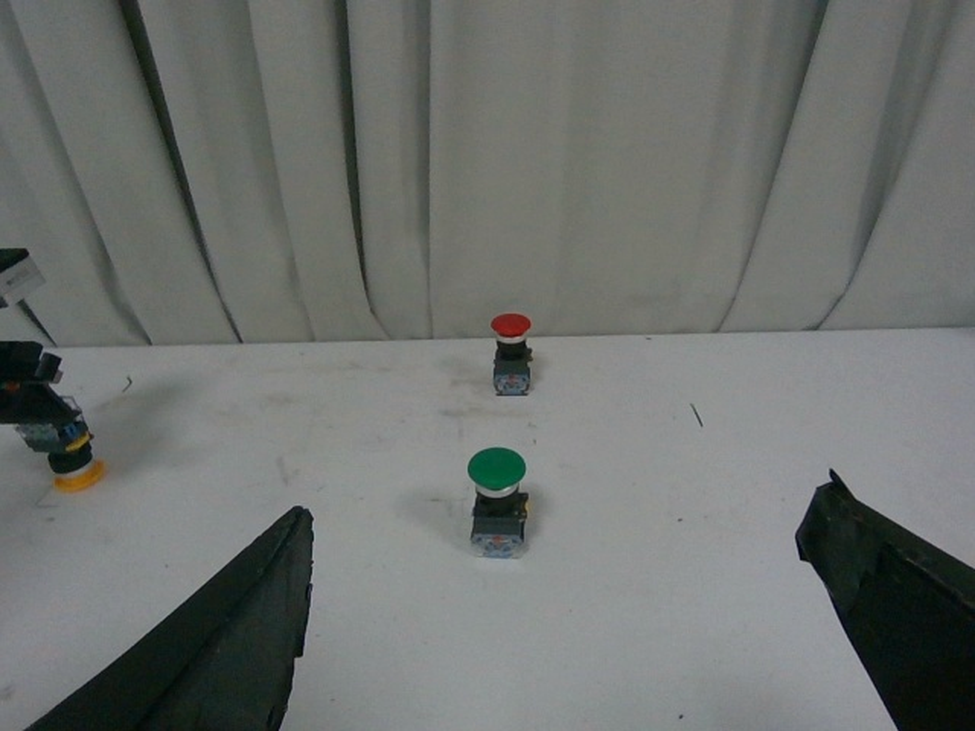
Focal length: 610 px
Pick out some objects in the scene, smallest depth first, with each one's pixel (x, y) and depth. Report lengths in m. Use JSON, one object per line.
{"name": "green push button", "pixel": [492, 469], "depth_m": 0.395}
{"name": "red push button", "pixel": [503, 325], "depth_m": 0.577}
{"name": "gray curtain", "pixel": [172, 171], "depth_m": 0.598}

